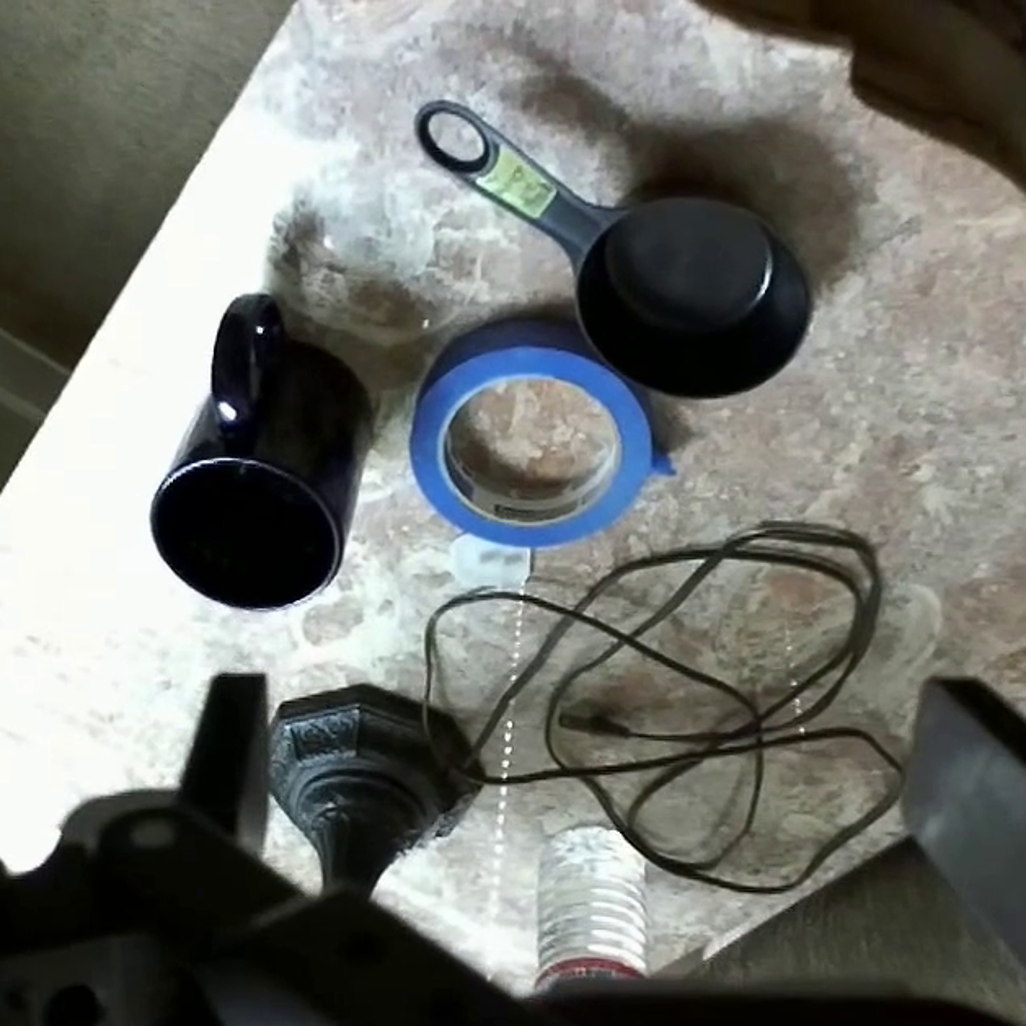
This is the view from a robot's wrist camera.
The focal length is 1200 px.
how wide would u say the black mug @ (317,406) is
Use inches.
I'd say 2.9in.
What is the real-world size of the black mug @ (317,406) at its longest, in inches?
About 4.9in, I think.
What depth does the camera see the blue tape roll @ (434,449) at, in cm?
I'd estimate 53.8cm.
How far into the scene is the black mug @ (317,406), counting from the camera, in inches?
Looks like 20.3in.
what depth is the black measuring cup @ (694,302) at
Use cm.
I'd say 49.7cm.
